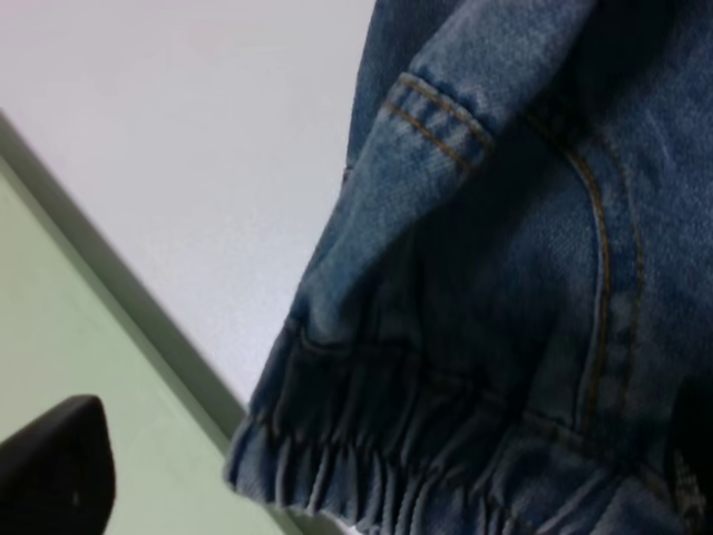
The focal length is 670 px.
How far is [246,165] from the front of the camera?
205mm

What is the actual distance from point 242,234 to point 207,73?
0.052m

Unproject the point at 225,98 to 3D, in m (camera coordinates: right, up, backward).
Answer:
(-0.042, 0.053, -0.209)

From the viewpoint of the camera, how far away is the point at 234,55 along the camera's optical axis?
0.682ft

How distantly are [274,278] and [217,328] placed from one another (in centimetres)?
2.5

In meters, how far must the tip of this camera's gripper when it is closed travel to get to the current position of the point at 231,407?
0.094

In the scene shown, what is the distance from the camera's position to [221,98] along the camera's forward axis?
20.9 cm

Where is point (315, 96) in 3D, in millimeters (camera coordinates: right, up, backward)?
(-13, 51, -198)

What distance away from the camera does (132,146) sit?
22.3 centimetres

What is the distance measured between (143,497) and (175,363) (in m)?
0.045

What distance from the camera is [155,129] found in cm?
21.9

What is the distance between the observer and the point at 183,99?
0.215 meters

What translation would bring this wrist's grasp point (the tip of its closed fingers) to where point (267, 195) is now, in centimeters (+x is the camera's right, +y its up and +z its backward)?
(-3.1, 5.3, -7.8)

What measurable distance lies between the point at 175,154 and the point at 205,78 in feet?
0.083

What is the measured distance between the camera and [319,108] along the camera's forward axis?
0.646 ft

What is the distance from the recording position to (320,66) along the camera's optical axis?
0.197m

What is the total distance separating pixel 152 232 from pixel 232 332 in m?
0.043

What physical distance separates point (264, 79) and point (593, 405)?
0.133 m

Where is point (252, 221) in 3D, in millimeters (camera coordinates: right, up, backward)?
(-33, 15, -203)

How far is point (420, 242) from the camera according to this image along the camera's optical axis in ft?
0.491
